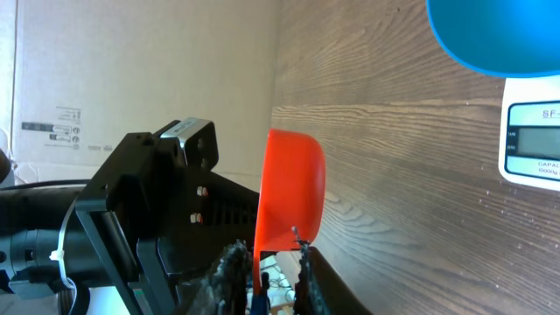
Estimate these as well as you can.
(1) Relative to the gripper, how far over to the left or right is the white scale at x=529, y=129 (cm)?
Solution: Right: 18.8 centimeters.
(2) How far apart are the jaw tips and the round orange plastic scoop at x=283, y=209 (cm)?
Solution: 2.2 centimeters.
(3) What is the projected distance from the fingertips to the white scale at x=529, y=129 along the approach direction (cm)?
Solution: 12.9 centimeters.
